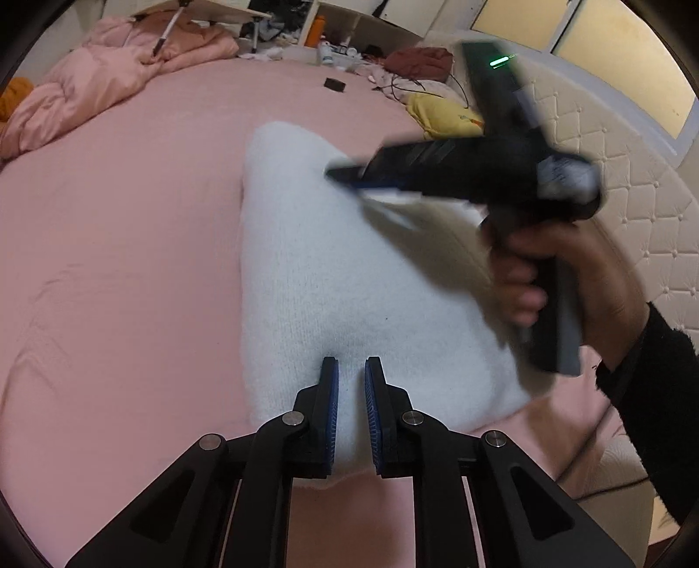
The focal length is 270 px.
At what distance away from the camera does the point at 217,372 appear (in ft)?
0.49

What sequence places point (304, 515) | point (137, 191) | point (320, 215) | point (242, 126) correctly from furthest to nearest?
point (242, 126) → point (137, 191) → point (320, 215) → point (304, 515)

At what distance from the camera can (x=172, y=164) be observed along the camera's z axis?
250 mm

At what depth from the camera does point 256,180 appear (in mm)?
188

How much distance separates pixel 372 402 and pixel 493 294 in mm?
153

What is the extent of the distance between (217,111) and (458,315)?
51.7cm

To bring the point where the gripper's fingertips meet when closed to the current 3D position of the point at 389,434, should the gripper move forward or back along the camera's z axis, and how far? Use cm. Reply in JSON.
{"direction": "back", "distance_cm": 5.8}

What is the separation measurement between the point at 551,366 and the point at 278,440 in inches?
7.03

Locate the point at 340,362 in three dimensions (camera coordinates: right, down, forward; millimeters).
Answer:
(-4, 32, 132)

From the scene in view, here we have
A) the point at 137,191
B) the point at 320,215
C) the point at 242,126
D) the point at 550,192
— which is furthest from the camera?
the point at 242,126

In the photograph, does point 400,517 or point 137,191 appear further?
point 137,191

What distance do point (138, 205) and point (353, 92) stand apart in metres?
0.83

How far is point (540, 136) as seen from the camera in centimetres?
10.1

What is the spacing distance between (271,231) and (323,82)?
901 millimetres

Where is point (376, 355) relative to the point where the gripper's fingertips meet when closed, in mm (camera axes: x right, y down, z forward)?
(15, -4, 11)

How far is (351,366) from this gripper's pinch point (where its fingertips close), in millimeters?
3

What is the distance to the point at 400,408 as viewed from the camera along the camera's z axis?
3.39 inches

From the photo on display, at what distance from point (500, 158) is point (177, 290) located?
0.22m

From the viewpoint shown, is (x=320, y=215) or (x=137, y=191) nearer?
(x=320, y=215)

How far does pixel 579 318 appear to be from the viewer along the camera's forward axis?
13.0 centimetres

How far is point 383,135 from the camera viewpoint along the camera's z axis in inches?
20.03

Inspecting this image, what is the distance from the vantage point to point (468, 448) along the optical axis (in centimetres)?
6.5

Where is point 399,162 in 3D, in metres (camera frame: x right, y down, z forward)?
(0.028, -0.075, 0.134)

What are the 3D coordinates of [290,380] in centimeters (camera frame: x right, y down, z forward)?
(-2.7, 3.9, 12.1)

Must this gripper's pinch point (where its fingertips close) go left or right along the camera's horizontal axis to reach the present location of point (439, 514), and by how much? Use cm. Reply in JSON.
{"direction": "right", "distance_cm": 1.9}

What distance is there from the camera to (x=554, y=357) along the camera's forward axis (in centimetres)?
14.2

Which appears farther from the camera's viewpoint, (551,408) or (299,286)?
(551,408)
